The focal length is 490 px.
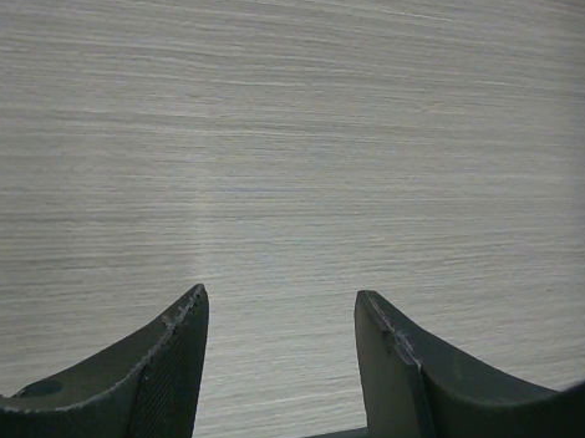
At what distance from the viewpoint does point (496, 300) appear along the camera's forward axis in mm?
415

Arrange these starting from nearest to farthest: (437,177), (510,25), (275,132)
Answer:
(275,132) → (437,177) → (510,25)

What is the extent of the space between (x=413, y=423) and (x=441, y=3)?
1.361ft

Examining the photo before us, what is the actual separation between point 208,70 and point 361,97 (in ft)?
0.393

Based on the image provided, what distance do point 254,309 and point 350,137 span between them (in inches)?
5.89

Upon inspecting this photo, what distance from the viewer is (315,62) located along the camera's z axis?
0.375 meters

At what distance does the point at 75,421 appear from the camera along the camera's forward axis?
0.053 metres

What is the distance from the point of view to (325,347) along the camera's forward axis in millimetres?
361

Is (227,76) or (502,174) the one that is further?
(502,174)

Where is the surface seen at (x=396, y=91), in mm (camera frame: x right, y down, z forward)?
(84, -102, 396)

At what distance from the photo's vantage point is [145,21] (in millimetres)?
335

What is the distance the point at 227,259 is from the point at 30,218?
0.415ft

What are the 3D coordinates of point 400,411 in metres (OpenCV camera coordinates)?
(0.020, 0.036, 0.089)

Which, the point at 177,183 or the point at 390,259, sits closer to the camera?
the point at 177,183

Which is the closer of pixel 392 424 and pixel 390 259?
pixel 392 424

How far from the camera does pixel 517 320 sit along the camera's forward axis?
421mm

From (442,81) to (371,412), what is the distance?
35.2 cm

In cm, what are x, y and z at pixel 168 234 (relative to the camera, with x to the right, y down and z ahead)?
(-8.3, 1.1, 32.9)

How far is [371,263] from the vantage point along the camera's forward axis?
37.8 centimetres

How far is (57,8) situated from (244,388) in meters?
0.281

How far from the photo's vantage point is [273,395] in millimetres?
345

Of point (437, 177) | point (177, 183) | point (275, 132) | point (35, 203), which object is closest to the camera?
point (35, 203)

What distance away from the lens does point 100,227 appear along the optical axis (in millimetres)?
316
